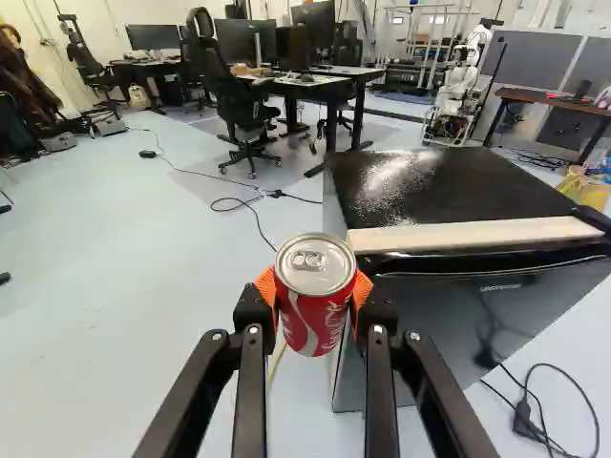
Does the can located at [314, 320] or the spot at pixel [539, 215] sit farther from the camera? The spot at pixel [539, 215]
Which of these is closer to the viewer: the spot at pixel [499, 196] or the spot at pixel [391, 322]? The spot at pixel [391, 322]
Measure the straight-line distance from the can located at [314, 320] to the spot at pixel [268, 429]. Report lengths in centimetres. ~87.7 cm
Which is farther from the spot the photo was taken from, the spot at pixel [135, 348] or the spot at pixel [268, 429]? The spot at pixel [135, 348]
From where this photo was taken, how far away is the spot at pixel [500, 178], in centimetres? ~50.5 cm
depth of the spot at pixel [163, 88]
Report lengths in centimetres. ~440.6 cm
